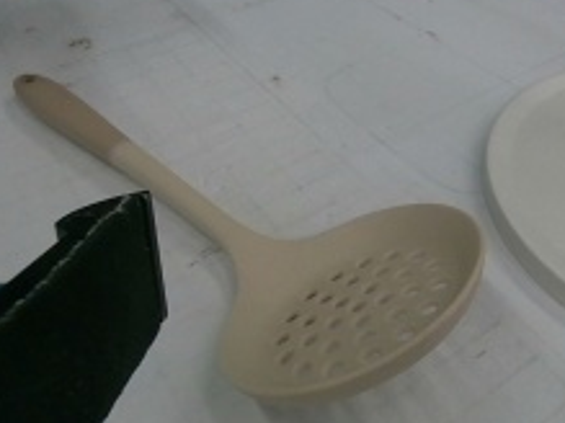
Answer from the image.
I want to know how far point 328,321 is from the camera. Answer in centimeters. Reply in plain English.
Answer: Point 328,321 lies at roughly 19.7 cm from the camera.
Point 455,344 closer than 11 cm to the lens? Write 1 for yes and 0 for no.
Answer: 0
How far do you reckon point 455,344 is from point 259,34, in centimeters? Reply in plain English.
Answer: The segment joining point 455,344 and point 259,34 has a length of 27.9 cm.
Does point 199,266 fall at a range of less than 10 cm from the camera? Write 1 for yes and 0 for no.
Answer: 0
Report the point-to-point distance between point 527,264 and point 328,321. Answer in centimeters. Reply in plain English.
Answer: As the crow flies, point 527,264 to point 328,321 is 9.6 cm.
Which is the more distant of point 295,357 and point 527,264? Reply in plain English.
Answer: Ranking point 295,357 and point 527,264 by depth, the farther comes out as point 527,264.
